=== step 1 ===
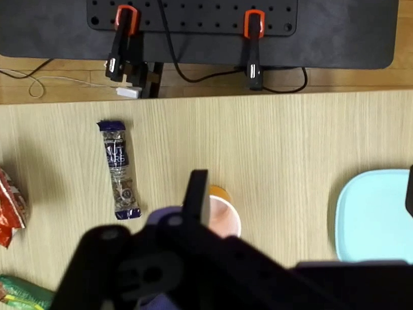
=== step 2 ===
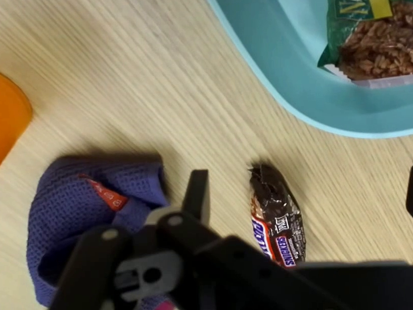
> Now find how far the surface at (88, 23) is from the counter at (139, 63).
0.037 meters
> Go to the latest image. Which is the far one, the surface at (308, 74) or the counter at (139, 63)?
the counter at (139, 63)
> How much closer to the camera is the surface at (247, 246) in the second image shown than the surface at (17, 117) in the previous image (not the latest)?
0.532 meters
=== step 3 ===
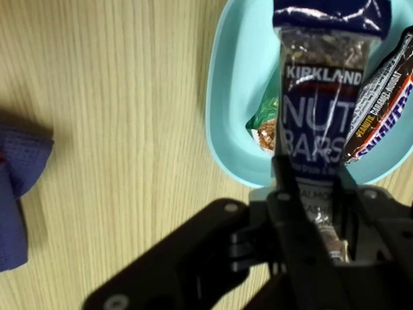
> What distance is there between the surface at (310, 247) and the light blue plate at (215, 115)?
0.205 meters
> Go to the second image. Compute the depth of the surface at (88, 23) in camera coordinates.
0.225 meters
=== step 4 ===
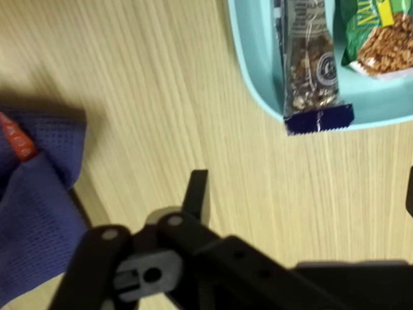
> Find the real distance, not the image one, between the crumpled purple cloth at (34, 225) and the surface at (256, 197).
0.178 meters
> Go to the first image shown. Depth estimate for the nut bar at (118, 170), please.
0.601 meters
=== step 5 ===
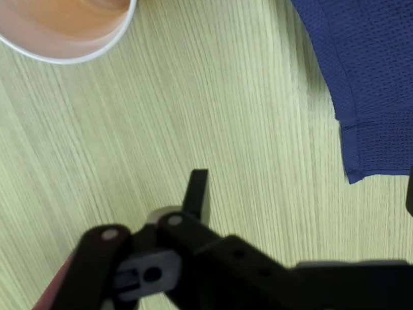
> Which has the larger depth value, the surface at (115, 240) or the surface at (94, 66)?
the surface at (94, 66)
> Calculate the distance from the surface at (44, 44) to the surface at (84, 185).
0.200 meters
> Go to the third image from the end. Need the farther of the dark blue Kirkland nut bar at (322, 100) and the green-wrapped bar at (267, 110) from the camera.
the green-wrapped bar
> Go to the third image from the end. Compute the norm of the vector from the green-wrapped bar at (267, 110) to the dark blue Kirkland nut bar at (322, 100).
0.135 meters
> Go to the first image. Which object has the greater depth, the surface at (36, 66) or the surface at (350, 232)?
the surface at (36, 66)
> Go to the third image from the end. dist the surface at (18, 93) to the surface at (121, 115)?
0.075 meters
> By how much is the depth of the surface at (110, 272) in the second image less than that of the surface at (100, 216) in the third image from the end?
0.260 meters
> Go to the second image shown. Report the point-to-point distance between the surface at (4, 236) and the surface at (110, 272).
0.407 meters
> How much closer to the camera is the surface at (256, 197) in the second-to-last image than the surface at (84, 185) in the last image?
0.074 meters
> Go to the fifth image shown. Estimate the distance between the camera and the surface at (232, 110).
0.359 meters
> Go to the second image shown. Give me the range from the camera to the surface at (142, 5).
0.209 meters
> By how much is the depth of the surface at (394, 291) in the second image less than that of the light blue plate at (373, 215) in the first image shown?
0.516 meters
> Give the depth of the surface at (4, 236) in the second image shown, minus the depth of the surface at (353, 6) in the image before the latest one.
0.228 meters
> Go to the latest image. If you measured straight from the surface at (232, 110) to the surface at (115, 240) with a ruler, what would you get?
0.267 meters
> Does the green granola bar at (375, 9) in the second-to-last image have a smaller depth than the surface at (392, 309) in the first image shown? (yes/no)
no
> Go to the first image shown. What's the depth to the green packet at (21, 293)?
0.648 meters
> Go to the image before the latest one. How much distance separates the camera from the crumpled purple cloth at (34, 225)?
0.297 meters
